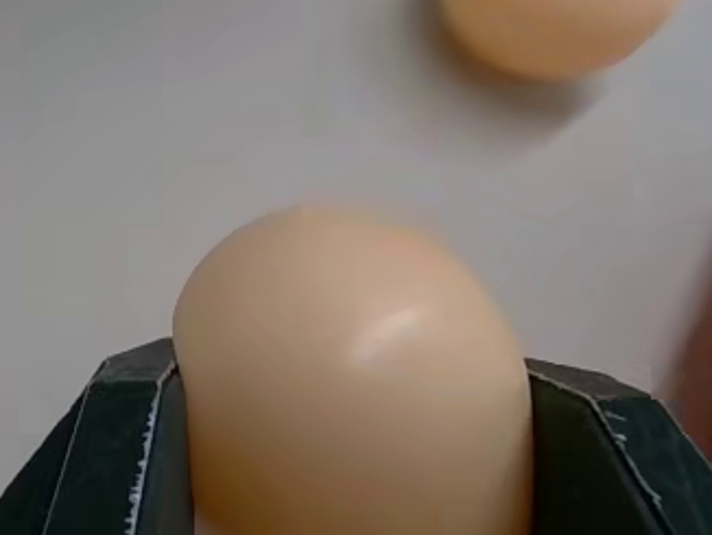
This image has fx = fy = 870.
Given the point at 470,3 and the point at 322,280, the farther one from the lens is the point at 470,3.
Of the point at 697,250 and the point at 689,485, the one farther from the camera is the point at 697,250.
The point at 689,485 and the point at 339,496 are 3.0 cm apart.
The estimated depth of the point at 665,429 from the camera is 7.4 cm.
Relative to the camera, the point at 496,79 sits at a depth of 17.8 cm.
